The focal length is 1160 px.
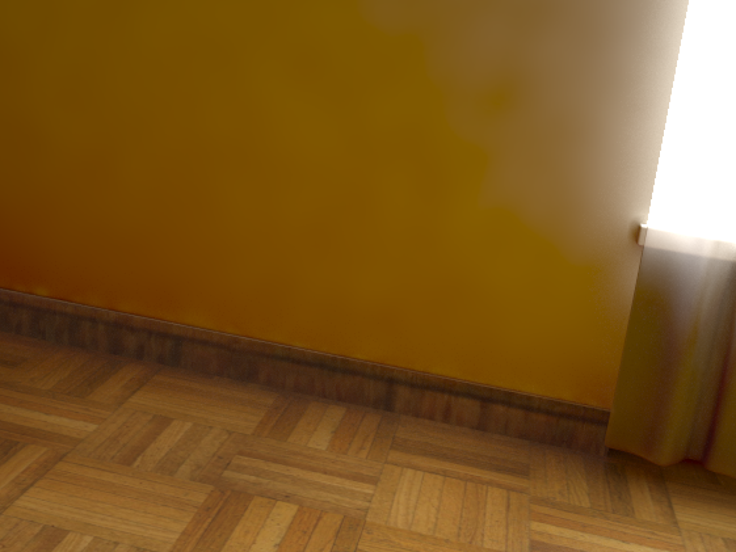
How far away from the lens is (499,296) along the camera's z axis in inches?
94.2

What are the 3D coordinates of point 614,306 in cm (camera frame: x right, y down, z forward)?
(49, 6, 237)

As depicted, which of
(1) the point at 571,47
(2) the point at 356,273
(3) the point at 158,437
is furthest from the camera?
(2) the point at 356,273

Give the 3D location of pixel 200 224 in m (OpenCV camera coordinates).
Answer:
(-0.36, -0.11, 2.45)

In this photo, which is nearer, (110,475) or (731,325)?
(110,475)

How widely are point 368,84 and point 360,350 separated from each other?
556 millimetres

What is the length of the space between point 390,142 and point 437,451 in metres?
0.62

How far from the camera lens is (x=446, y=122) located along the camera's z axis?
2335 millimetres

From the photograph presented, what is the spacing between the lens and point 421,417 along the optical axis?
2.46m

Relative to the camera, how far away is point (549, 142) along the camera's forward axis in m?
2.32

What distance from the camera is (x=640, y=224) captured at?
231 cm

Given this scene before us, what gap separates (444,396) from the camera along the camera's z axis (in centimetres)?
244

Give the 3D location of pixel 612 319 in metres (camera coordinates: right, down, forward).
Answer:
(0.48, 0.08, 2.37)

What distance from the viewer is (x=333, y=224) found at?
241 cm

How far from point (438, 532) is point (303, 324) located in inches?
26.0

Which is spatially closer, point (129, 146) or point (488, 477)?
point (488, 477)

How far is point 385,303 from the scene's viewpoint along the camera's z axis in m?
2.43

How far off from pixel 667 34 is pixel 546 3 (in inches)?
9.3

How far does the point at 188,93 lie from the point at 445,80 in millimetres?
538

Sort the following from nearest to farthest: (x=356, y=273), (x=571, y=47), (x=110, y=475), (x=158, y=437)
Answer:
(x=110, y=475) → (x=158, y=437) → (x=571, y=47) → (x=356, y=273)

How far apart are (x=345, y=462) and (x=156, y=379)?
490 millimetres

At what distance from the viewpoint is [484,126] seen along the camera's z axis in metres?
2.33
